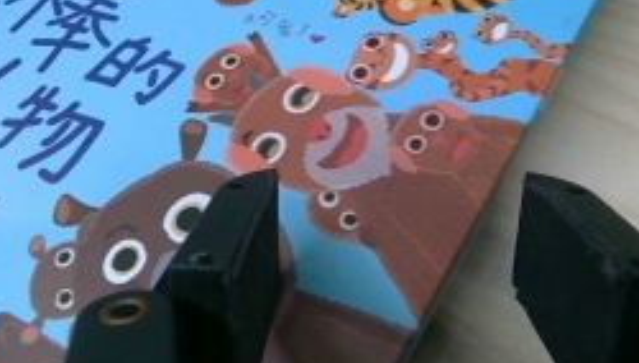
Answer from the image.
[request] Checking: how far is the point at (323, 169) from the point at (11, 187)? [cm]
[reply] Estimated: 7.5 cm.
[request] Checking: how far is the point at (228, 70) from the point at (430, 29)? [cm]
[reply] Estimated: 5.1 cm.
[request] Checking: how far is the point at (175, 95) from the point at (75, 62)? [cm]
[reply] Estimated: 3.4 cm.
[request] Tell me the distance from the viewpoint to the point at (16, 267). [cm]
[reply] 12.3 cm or so.
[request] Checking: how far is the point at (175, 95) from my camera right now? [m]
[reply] It's about 0.138 m away.
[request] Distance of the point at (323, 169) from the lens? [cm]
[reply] Around 12.0 cm.
